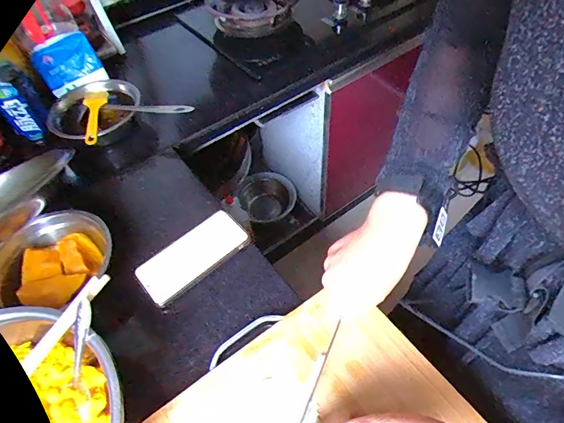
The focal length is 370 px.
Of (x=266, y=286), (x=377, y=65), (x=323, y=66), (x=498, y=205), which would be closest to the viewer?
(x=498, y=205)

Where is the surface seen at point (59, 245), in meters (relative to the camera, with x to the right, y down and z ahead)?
(-0.296, 0.045, 0.496)

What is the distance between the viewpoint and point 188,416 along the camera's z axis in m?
0.400

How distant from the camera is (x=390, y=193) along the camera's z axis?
0.361m

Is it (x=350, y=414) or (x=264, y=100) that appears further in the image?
(x=264, y=100)

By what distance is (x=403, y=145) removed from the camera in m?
0.367

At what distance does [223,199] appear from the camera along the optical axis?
1.071m

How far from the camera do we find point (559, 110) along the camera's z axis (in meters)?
0.184

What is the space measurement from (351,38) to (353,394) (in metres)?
0.757

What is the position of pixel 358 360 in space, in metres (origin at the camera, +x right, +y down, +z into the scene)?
(0.089, 0.173, 0.432)

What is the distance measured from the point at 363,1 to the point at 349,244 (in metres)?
0.758

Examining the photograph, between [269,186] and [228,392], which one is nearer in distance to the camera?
[228,392]

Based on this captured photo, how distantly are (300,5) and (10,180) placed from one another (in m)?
0.737

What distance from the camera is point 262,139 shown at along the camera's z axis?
1146 millimetres

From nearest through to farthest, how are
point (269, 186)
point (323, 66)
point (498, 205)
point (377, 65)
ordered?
point (498, 205)
point (323, 66)
point (377, 65)
point (269, 186)

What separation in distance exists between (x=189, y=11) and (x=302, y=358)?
35.09 inches

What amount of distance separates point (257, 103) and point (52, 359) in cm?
53.8

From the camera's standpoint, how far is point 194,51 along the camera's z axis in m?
1.122

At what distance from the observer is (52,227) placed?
20.33 inches

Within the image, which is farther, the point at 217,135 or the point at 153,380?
the point at 217,135

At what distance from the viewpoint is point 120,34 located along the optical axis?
815 millimetres

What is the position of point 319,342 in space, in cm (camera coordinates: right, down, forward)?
(4.4, 15.5, 43.8)

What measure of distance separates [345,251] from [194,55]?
3.201 ft
